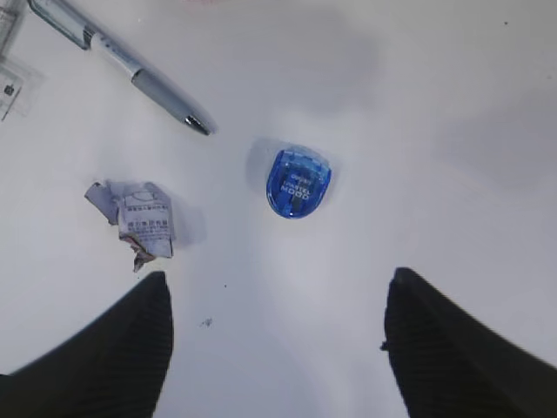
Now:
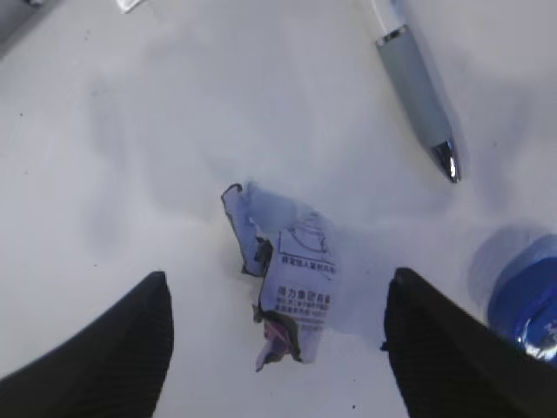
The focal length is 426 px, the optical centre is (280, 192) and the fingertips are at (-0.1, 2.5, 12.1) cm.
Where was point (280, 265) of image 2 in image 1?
[126, 212]
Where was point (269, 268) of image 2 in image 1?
[119, 216]
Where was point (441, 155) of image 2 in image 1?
[192, 123]
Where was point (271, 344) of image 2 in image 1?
[137, 254]
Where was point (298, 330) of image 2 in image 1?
[143, 238]
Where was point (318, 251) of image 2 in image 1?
[151, 200]
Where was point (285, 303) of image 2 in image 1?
[134, 230]
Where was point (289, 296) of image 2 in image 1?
[136, 226]
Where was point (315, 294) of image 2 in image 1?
[154, 221]
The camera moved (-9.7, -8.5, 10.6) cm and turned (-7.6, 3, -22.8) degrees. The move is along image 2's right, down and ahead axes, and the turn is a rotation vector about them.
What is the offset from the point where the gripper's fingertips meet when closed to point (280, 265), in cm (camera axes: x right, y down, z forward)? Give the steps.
Match in image 1: (126, 212)
Lens distortion: small
With the camera's turn undone = (126, 212) rotated by (7.6, -3, 22.8) degrees = (115, 89)
Parallax in y = 89 − 265 = -176 px
Pixels from centre = 89 − 192 = -103 px
Depth = (focal length × move down − pixels from centre × move ahead) / parallax = (426 × (-8.5) − (-103) × 10.6) / (-176) = (-3621 − (-1091.8)) / (-176) = -2529.2 / (-176) = 14.4 cm
Right of the camera = (x − centre x) × depth / focal length = (280 − 280) × 14.4 / 426 = 0.0 cm
Down from the camera = (y − centre y) × depth / focal length = (265 − 192) × 14.4 / 426 = 2.5 cm
From the fingertips = (right, down, depth) − fingertips = (0.0, 2.5, 14.4) − (-0.1, 2.5, 12.1) = (0.1, 0.0, 2.3) cm
Is that point where the fingertips would close? no
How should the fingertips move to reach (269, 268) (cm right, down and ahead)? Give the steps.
Match in image 1: (119, 216)
Lens distortion: small
With the camera's turn undone = (119, 216) rotated by (7.6, -3, 22.8) degrees = (106, 90)
Parallax in y = 90 − 268 = -178 px
Pixels from centre = 90 − 192 = -102 px
Depth = (focal length × move down − pixels from centre × move ahead) / parallax = (426 × (-8.5) − (-102) × 10.6) / (-178) = (-3621 − (-1081.2)) / (-178) = -2539.8 / (-178) = 14.3 cm
Right of the camera = (x − centre x) × depth / focal length = (269 − 280) × 14.3 / 426 = -0.4 cm
Down from the camera = (y − centre y) × depth / focal length = (268 − 192) × 14.3 / 426 = 2.6 cm
From the fingertips = (right, down, depth) − fingertips = (-0.4, 2.6, 14.3) − (-0.1, 2.5, 12.1) = (-0.3, 0.1, 2.2) cm
Is that point where the fingertips would close? no
